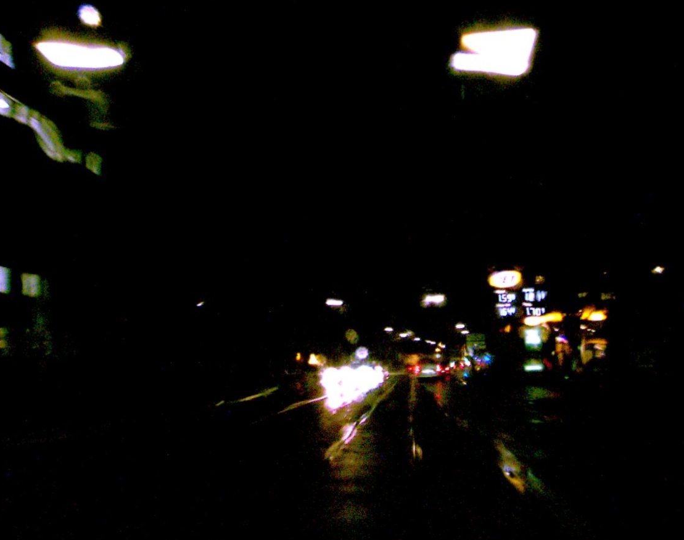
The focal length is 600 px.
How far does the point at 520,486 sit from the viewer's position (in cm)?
704

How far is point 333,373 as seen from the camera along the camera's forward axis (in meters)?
49.6

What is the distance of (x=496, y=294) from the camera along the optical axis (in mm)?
43341

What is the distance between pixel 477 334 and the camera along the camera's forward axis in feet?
195

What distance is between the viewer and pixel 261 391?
36263 mm

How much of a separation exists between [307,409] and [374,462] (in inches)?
450

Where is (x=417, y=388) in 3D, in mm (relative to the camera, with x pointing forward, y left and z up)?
(48633, -6466, -9625)

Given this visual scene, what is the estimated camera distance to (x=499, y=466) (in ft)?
27.7

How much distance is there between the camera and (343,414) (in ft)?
59.2

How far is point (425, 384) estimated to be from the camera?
48693 mm

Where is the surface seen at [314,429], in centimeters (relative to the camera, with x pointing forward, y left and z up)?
(1399, 61, -373)

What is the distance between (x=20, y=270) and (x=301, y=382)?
37.2 metres

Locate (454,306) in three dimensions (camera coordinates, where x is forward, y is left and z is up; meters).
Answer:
(60.18, -11.79, -3.60)

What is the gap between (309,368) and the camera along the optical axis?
6831cm
